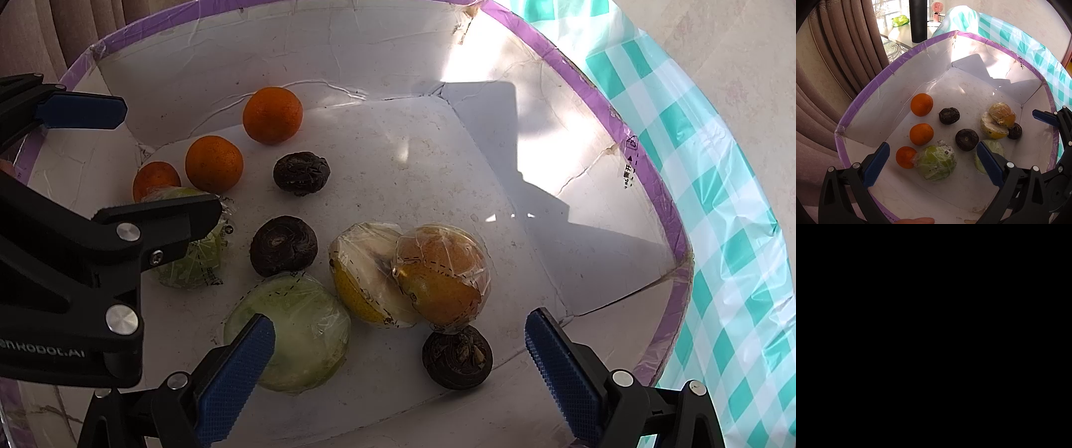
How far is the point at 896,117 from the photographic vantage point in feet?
0.638

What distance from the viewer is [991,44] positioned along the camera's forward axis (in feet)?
0.580

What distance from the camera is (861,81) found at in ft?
1.801

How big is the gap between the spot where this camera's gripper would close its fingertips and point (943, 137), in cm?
6.8

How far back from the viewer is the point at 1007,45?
314mm

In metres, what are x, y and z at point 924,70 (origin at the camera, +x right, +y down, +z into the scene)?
(-0.018, -0.084, 0.194)

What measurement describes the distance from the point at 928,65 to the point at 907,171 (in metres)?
0.205

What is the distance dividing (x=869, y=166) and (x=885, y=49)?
120.1 centimetres

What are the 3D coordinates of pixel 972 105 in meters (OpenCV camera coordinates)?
(0.087, -0.018, 0.227)

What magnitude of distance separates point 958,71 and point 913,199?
319 millimetres

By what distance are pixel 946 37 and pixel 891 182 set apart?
0.991 feet

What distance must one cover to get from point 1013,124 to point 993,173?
150 mm

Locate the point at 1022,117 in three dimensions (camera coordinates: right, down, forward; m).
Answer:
(0.227, 0.011, 0.202)

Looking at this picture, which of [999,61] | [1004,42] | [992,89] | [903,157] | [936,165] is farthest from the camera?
[1004,42]

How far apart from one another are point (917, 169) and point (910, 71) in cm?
15.5

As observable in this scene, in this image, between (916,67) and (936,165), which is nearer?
(936,165)

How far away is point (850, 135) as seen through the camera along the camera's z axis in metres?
0.103

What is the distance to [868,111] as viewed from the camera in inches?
4.85

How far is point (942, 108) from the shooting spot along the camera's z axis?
0.735 feet

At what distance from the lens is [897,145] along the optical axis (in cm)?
18.8

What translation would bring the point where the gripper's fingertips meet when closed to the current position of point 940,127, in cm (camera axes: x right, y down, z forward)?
(1.4, -0.7, 7.4)

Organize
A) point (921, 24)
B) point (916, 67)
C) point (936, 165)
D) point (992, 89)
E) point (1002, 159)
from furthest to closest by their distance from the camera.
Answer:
point (921, 24)
point (992, 89)
point (916, 67)
point (936, 165)
point (1002, 159)

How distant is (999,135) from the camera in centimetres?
15.5

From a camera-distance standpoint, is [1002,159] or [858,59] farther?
[858,59]

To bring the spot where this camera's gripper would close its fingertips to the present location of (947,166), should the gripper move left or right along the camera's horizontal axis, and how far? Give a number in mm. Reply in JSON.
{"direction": "right", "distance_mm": 19}

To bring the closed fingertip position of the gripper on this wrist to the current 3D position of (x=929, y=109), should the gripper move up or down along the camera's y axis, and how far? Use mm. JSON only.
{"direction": "up", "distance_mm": 43}

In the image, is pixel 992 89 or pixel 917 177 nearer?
pixel 917 177
